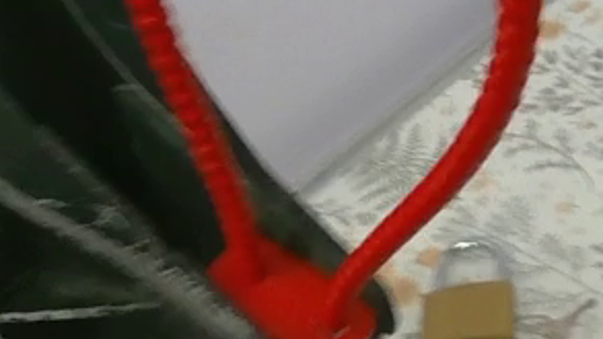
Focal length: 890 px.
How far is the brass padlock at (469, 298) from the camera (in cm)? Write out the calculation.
Actual span ≈ 6.6 cm
Opposite edges: (422, 298), (515, 298)
Apparent span = 515 - 422 = 93 px
Distance from the camera = focal length × actual span / apparent span = 890 × 6.6 / 93 = 63.2 cm
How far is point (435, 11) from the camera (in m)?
0.896
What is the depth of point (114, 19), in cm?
19.5
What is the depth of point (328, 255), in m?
0.179
